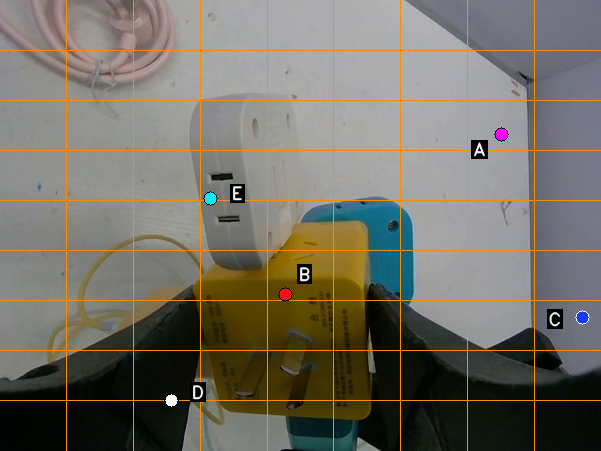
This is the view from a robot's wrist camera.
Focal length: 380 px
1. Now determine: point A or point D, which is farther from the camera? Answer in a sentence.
Of the pair point A and point D, the one farther out is point A.
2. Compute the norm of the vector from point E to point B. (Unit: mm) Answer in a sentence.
Point B lies at a distance from point E of about 40 millimeters.
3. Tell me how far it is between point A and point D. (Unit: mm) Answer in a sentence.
The segment joining point A and point D has a length of 705 millimeters.
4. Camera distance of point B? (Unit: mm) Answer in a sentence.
The range from the camera to point B is 126 millimeters.
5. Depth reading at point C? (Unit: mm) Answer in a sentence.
The range from the camera to point C is 647 millimeters.
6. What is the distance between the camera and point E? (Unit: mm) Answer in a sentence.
From the lens, point E is about 112 millimeters away.
